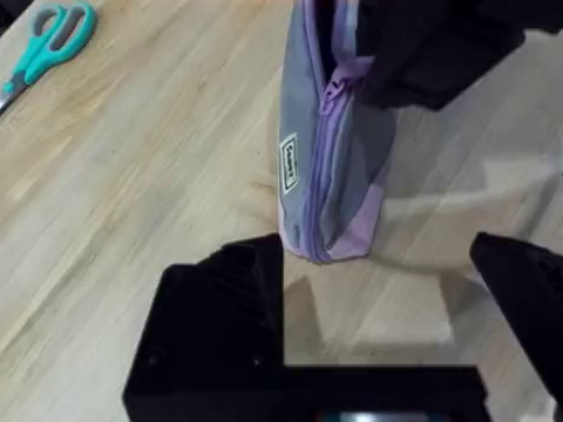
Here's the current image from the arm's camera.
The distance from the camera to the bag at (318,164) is 26.0 cm.
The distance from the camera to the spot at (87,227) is 37.4 cm.
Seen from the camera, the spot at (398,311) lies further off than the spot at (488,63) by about 13.3 cm.
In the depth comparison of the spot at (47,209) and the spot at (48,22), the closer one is the spot at (47,209).
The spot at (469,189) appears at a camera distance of 32.1 cm.
